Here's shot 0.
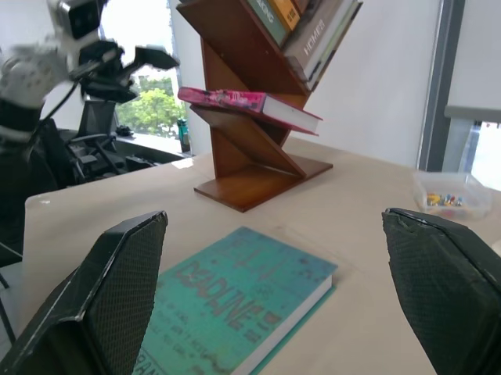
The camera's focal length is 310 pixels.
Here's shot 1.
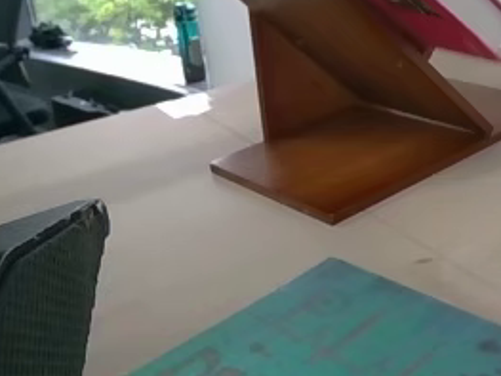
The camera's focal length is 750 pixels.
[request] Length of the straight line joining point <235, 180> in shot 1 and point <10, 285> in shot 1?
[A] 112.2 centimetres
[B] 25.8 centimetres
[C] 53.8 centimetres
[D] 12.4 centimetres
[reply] C
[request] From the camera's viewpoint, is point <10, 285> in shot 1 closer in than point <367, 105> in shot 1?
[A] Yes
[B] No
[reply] A
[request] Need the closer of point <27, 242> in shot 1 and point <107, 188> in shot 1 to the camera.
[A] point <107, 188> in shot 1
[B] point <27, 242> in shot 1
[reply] B
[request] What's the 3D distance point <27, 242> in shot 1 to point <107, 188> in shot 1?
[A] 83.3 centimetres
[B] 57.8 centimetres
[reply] B
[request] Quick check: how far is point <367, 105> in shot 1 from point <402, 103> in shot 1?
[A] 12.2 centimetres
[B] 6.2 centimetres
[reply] B
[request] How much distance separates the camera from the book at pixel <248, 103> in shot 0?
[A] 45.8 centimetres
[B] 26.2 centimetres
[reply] A
